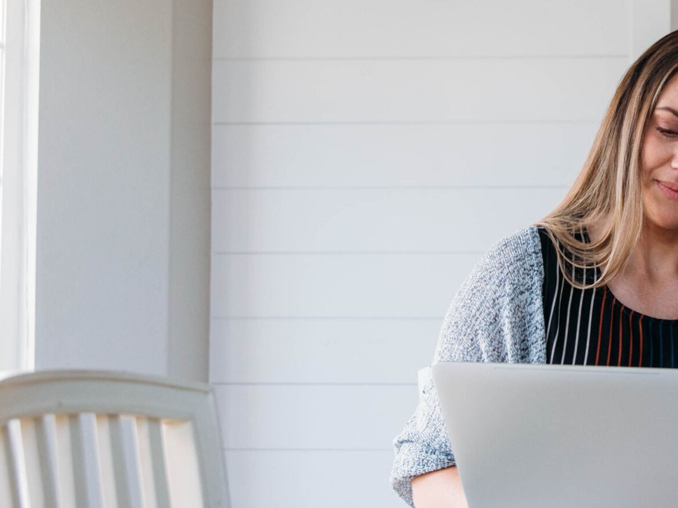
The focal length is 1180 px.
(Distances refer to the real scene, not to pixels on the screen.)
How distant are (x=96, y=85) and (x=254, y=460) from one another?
2.65 feet

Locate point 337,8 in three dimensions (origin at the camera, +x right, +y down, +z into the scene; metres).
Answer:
(0.00, -0.50, 2.48)

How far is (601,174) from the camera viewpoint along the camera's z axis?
1612 millimetres

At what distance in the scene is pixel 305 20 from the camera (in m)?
2.49

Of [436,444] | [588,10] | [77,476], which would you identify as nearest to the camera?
[77,476]

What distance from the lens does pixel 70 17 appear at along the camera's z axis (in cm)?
236

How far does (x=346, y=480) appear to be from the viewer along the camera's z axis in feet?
8.17

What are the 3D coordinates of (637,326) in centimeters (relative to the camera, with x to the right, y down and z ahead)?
(39, 10, 153)

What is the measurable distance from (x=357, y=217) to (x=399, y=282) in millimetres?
157

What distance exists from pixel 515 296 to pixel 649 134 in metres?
0.29

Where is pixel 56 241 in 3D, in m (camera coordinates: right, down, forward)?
(-0.50, -0.02, 2.35)

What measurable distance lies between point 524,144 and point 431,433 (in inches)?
40.1

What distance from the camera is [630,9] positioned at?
7.57ft

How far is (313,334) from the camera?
2498 mm

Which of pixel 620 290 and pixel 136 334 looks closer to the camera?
pixel 620 290

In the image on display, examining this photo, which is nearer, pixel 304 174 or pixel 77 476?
pixel 77 476

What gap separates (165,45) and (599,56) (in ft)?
2.77

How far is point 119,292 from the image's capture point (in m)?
2.39

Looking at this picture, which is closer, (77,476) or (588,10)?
(77,476)

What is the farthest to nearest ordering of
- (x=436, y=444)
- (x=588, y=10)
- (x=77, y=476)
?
(x=588, y=10), (x=436, y=444), (x=77, y=476)

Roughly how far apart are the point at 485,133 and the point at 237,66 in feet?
1.74

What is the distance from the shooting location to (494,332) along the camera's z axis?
155cm

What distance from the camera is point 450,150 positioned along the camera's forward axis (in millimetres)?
2411
